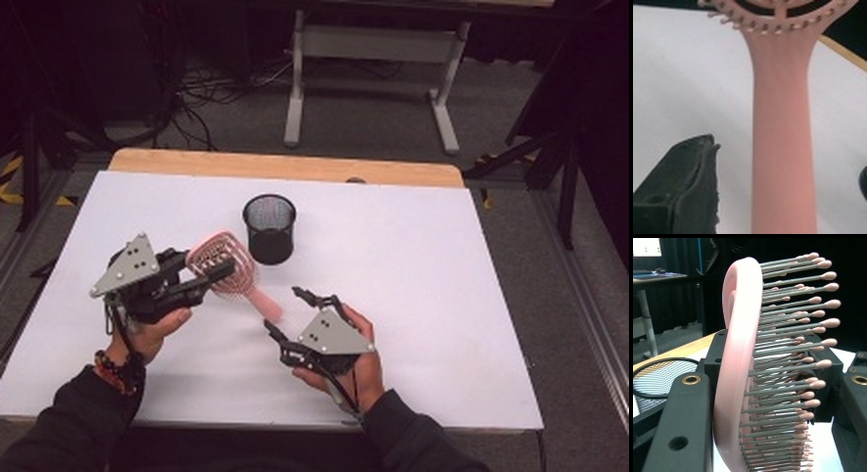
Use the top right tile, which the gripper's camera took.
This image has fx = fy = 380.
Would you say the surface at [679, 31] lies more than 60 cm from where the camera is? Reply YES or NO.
NO.
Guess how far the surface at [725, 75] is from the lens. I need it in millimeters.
Approximately 378 mm.
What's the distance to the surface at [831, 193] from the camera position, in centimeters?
Approximately 26.0 cm.
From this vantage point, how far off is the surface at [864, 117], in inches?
Approximately 15.1 in.
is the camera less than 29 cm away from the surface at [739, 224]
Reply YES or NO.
YES.
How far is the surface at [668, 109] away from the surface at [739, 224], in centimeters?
Approximately 12.1 cm.
